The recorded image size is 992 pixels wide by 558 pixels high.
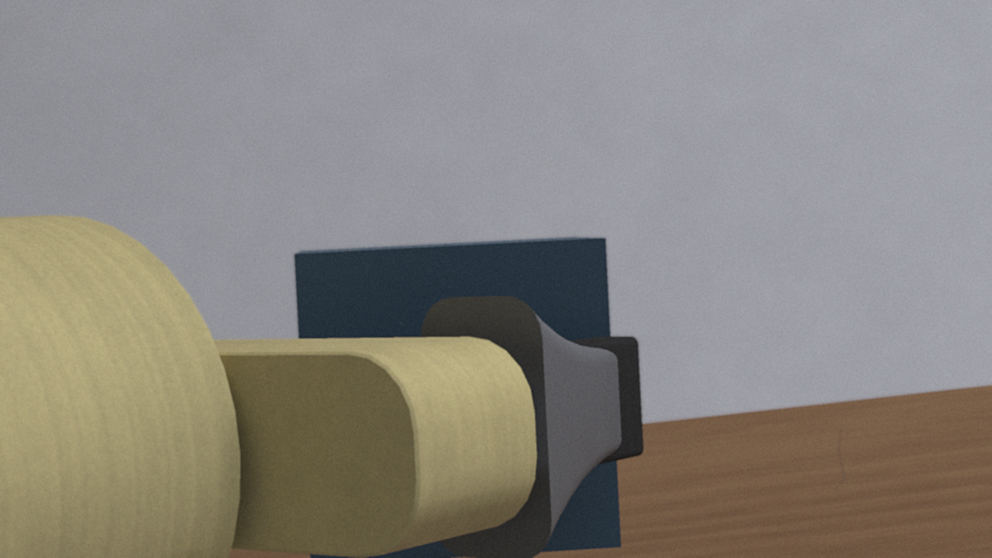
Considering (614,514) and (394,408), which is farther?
(614,514)

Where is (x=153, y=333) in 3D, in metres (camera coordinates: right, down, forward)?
(-0.047, 0.008, 0.294)

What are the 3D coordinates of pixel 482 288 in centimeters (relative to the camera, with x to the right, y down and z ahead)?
(-0.2, 0.2, 37.1)

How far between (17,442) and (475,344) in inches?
2.78

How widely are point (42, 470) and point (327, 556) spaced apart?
0.347ft

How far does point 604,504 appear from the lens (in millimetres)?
373

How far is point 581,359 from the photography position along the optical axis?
0.336 meters

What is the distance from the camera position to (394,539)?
289 mm

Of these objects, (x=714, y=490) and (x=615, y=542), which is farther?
(x=714, y=490)

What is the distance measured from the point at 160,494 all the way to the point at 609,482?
107mm

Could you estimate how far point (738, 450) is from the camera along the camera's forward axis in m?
0.530

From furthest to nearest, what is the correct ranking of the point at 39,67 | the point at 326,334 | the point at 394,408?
1. the point at 39,67
2. the point at 326,334
3. the point at 394,408

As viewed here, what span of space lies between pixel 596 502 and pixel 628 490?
15.3 cm

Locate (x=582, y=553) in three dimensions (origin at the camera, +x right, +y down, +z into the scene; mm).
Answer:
(21, 67, 518)

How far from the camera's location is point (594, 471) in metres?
0.373

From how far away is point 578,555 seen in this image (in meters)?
0.518

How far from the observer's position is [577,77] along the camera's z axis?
1365 mm

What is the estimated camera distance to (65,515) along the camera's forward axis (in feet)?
0.900

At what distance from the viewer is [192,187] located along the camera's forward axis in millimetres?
1330

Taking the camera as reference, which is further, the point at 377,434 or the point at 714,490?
the point at 714,490

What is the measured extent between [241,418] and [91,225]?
3.7 centimetres

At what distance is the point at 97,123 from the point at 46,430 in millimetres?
1101

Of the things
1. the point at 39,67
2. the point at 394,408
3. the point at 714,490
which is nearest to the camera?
the point at 394,408
